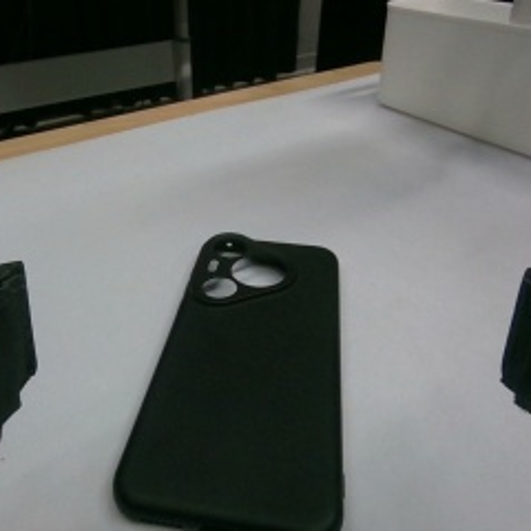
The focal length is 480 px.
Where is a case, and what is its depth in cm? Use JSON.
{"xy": [242, 388], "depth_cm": 19.3}
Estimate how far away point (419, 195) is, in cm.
34.3
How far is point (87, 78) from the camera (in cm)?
170.3
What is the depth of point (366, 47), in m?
1.42
